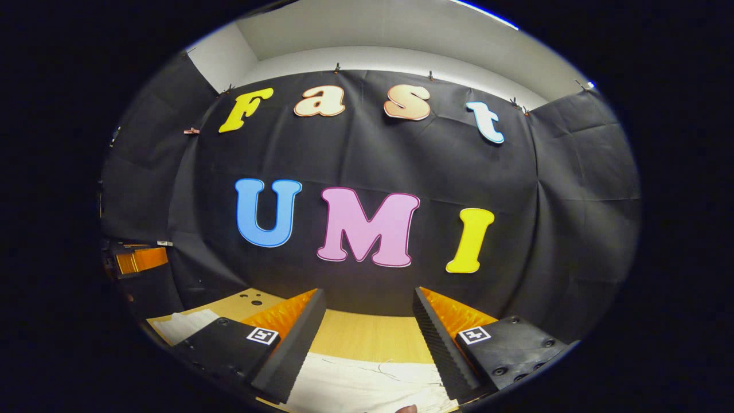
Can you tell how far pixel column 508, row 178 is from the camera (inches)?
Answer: 25.3
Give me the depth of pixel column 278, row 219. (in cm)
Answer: 72.8
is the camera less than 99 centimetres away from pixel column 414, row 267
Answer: Yes
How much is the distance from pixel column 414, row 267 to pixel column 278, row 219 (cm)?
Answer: 62.0
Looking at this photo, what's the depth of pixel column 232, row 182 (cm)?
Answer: 74.0
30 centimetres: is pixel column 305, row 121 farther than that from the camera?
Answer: Yes
